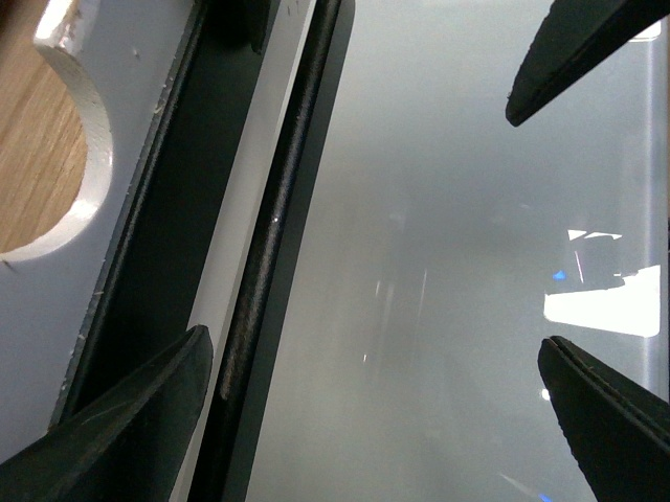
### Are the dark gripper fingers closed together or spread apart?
The dark gripper fingers are spread apart.

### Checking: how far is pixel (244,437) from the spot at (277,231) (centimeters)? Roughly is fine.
4 cm

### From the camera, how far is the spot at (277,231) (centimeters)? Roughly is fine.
9 cm

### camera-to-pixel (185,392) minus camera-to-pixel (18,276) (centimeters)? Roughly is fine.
2 cm

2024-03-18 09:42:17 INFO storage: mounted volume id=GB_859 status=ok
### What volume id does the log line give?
GB_859

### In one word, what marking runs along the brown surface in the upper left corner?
Grain

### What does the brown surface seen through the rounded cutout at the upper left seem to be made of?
Wood

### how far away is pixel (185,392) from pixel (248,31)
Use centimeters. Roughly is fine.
9 cm

